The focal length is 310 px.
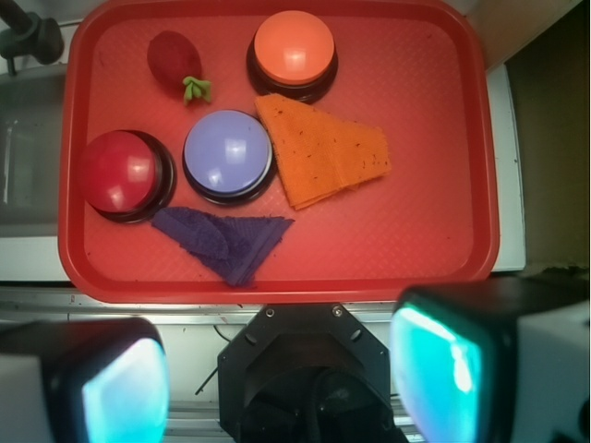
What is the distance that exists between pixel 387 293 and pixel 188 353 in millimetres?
209

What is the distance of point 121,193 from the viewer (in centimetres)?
27.9

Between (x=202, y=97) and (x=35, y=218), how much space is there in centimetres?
22.5

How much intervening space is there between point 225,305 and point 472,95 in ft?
1.142

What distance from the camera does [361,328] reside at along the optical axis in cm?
29.2

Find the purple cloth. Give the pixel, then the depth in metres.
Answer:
(226, 238), 0.298 metres

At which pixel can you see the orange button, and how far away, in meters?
[294,48], 0.280 meters

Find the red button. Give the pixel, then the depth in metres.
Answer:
(121, 172), 0.277 metres

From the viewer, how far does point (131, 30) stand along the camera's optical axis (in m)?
0.320

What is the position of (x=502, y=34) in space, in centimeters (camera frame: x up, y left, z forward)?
(20.3, -23.5, 29.2)

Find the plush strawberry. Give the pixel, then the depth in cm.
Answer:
(174, 57), 28.4 cm

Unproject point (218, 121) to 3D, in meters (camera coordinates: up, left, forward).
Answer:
(0.098, 0.058, 0.282)

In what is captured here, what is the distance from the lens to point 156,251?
1.012 ft

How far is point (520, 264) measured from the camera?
322 millimetres

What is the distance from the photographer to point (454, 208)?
318 millimetres

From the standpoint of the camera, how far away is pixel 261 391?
220 mm

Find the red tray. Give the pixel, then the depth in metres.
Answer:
[434, 250], 0.315 metres

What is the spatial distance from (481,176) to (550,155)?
0.234ft

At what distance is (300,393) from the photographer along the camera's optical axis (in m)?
0.221
